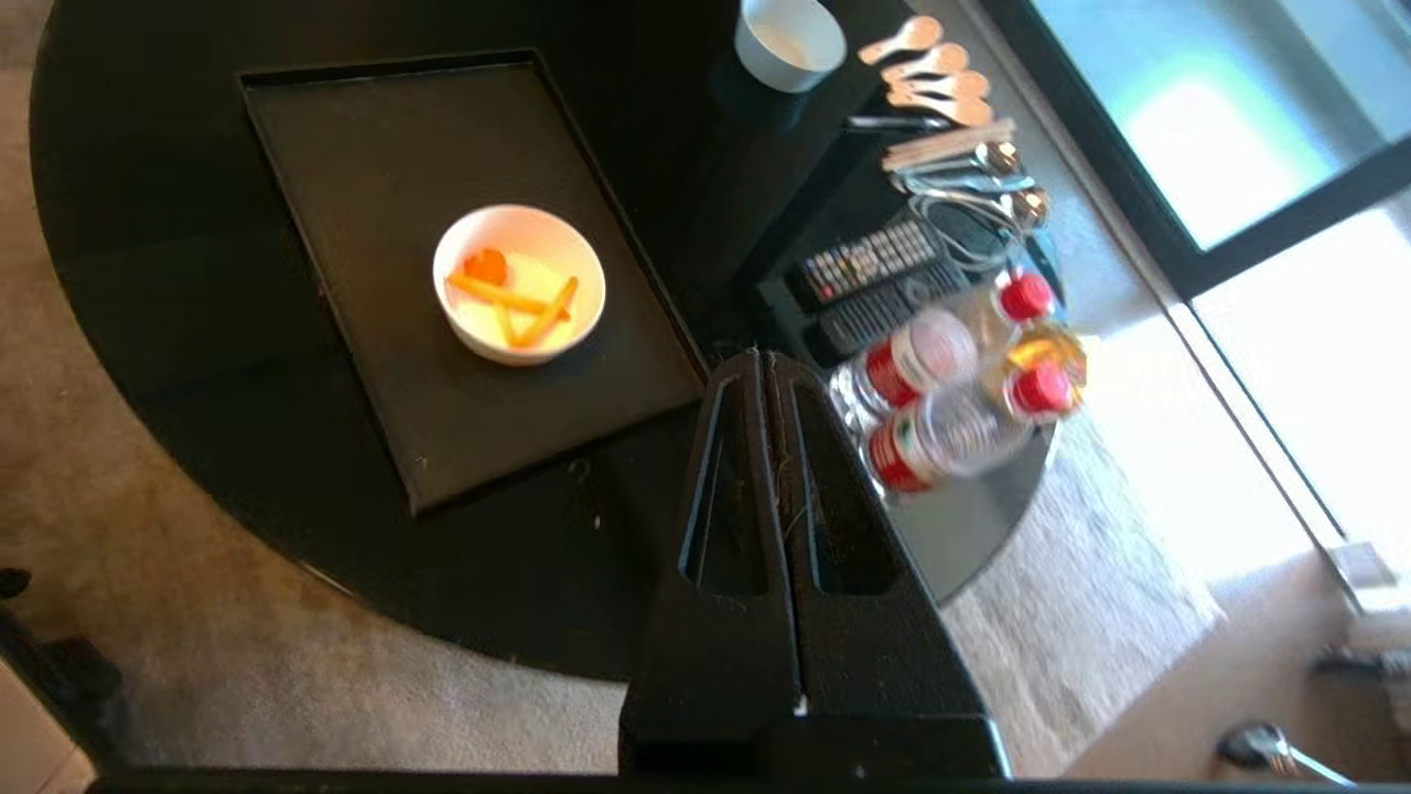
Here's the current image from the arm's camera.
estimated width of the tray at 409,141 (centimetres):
24.6
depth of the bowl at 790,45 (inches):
31.3
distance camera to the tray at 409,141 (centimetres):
56.6
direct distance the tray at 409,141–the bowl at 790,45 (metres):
0.446
